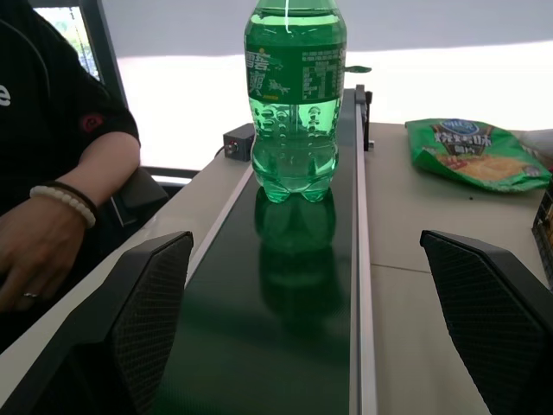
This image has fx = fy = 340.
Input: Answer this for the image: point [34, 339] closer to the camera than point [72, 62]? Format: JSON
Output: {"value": true}
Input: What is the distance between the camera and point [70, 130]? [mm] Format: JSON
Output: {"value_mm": 583}
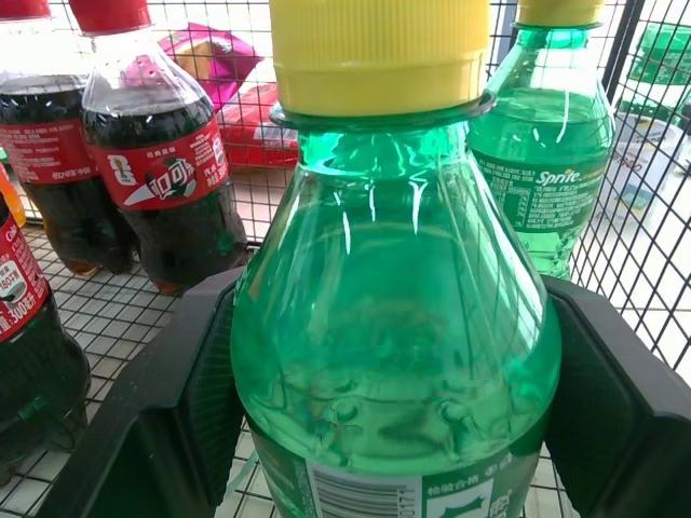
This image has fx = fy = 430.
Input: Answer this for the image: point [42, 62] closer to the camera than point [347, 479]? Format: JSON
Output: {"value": false}
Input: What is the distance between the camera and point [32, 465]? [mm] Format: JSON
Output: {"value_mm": 189}
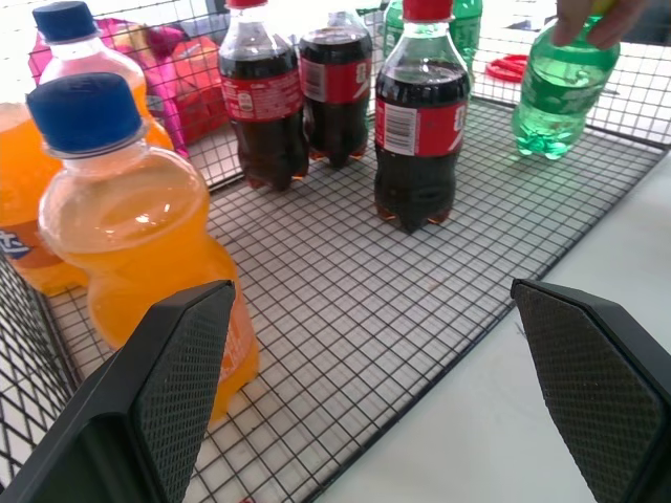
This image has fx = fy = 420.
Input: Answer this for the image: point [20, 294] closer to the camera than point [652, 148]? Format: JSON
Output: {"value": true}
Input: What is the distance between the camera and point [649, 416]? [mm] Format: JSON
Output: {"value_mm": 60}
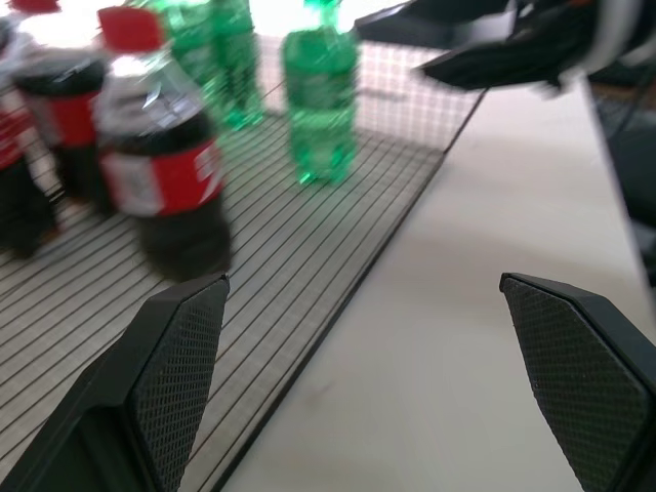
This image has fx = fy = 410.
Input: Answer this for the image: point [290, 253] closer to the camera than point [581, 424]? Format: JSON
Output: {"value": false}
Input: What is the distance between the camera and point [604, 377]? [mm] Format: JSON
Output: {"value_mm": 66}
